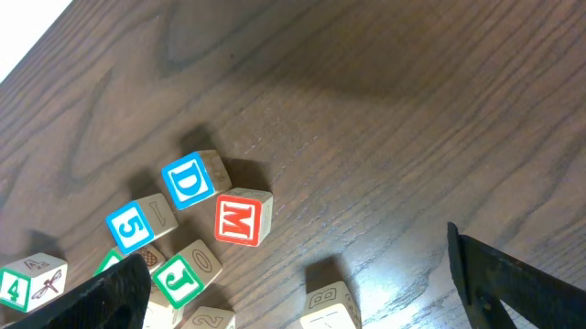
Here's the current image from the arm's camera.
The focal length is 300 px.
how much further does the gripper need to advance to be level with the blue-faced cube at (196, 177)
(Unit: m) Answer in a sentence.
The blue-faced cube at (196, 177) lies ahead of the gripper tips, along the gripper axis, by 0.098m.
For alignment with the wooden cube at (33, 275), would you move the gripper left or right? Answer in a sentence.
Horizontally, the wooden cube at (33, 275) is offset from the gripper to the left.
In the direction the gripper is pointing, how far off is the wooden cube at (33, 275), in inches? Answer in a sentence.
Ignoring sideways offset, the wooden cube at (33, 275) is ahead of the fingertips along the tool axis by 3.9in.
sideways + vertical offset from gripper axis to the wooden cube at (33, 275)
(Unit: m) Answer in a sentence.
To center the wooden cube at (33, 275) on the tool axis, the gripper moves 0.200m to the left and 0.103m down.
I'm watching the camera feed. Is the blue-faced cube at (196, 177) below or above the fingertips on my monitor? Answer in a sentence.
In the frame, the blue-faced cube at (196, 177) is above the fingertips.
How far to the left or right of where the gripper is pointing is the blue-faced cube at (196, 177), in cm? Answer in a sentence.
The lateral offset of the blue-faced cube at (196, 177) from the gripper fingertips is 6.1cm to the left.
